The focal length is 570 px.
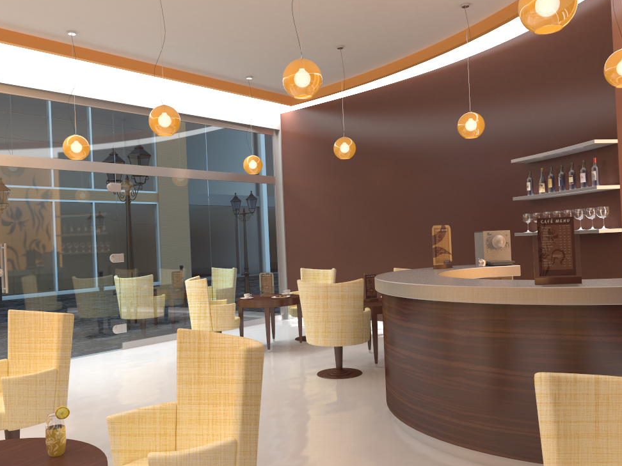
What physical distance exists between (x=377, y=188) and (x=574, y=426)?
7.57 metres

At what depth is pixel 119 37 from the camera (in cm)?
692

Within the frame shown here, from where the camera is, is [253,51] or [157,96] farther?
[157,96]

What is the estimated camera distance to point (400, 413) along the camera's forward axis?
4.08 m

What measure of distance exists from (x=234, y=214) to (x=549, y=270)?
691 centimetres

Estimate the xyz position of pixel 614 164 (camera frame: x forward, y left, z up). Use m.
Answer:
(5.58, -2.98, 0.67)

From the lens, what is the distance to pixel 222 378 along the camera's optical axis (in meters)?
2.63

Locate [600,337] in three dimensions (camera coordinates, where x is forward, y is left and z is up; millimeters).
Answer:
(3102, -1583, -571)

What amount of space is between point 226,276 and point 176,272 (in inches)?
38.6

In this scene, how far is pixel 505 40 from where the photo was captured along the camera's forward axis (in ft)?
23.9

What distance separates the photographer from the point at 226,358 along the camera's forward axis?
263 cm

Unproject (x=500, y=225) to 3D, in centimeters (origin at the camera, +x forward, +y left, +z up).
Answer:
(724, -242, 9)

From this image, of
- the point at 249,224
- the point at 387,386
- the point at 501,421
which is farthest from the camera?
the point at 249,224

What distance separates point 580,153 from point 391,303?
3.24m

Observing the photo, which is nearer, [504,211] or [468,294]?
[468,294]

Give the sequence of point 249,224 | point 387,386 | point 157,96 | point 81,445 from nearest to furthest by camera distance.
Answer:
point 81,445 → point 387,386 → point 157,96 → point 249,224

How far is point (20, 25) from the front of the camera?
642 cm

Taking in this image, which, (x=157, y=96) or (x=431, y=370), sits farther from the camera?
(x=157, y=96)

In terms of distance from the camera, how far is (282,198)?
10.4 m

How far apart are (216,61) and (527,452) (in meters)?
6.50

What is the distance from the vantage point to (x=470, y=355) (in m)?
3.47

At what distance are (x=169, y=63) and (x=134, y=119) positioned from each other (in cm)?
99

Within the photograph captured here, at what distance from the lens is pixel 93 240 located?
776cm
